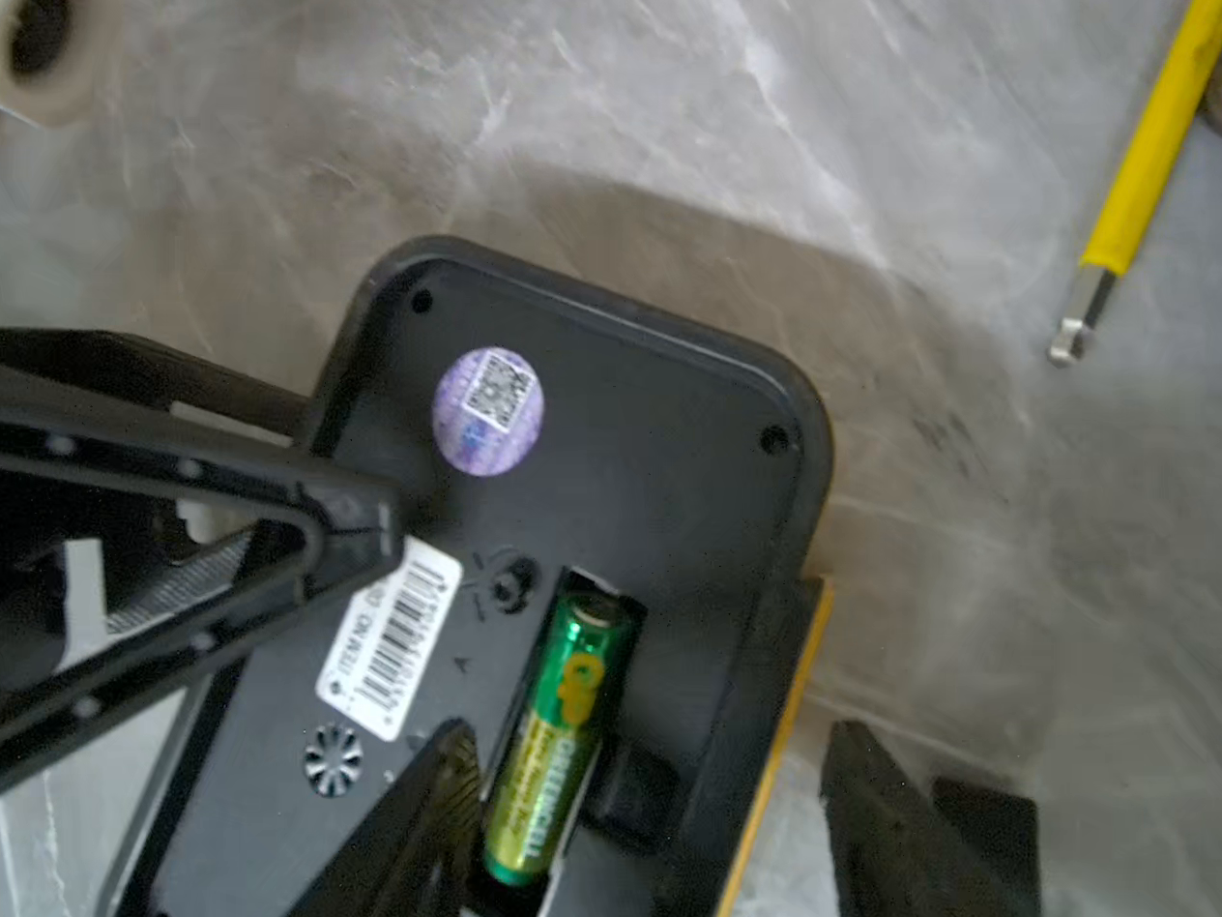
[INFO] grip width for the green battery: 1.4 cm.
